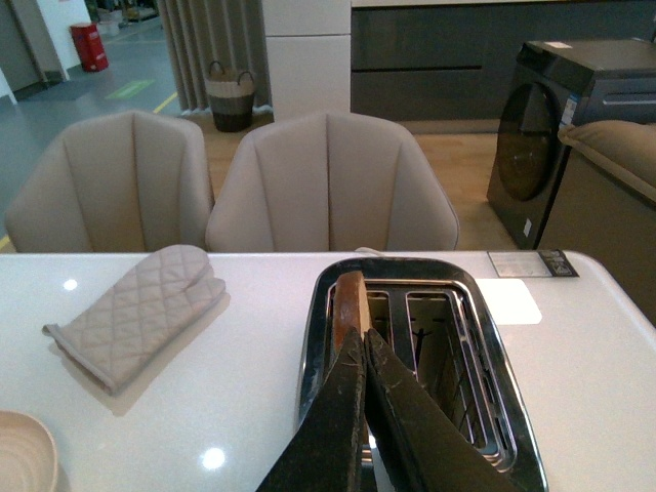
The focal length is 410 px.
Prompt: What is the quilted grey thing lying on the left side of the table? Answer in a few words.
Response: An oven mitt

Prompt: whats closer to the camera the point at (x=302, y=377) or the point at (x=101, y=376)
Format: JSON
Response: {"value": "point at (x=302, y=377)"}

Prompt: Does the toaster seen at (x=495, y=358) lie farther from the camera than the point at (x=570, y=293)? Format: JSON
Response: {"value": false}

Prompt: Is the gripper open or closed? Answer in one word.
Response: Closed

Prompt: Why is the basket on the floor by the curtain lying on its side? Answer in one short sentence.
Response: The basket by the curtain is actually standing upright.

